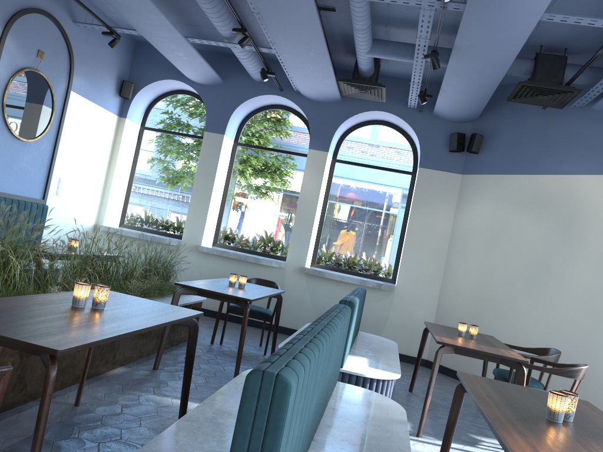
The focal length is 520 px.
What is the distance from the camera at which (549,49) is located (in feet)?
18.6

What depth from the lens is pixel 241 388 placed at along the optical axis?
2833 mm

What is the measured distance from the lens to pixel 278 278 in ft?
24.6

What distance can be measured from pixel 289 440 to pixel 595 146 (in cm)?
567

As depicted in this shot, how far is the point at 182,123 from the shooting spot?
8446mm

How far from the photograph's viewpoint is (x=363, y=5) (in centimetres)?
488

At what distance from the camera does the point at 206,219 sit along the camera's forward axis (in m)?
7.75

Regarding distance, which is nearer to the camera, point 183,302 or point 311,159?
point 183,302

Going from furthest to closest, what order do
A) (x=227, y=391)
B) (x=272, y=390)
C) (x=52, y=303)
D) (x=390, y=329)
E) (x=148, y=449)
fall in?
(x=390, y=329)
(x=227, y=391)
(x=52, y=303)
(x=148, y=449)
(x=272, y=390)

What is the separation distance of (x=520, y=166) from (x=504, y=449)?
5.39 meters

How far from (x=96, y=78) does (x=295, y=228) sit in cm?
351

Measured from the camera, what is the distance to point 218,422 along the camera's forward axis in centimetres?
226

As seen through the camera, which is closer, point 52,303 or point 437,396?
point 52,303

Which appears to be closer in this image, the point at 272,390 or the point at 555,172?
the point at 272,390

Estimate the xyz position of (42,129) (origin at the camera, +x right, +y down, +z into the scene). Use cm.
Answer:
(-319, -119, 643)

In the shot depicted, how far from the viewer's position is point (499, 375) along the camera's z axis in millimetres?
4901

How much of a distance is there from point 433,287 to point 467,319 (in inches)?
25.9

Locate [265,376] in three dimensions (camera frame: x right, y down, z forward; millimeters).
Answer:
(-90, 375, 1298)

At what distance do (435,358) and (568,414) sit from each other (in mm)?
1850

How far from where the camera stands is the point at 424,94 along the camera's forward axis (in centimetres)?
646

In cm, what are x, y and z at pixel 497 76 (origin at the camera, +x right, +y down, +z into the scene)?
(206, -157, 548)

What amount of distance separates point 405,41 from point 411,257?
284cm

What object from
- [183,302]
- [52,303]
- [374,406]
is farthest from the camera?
[183,302]
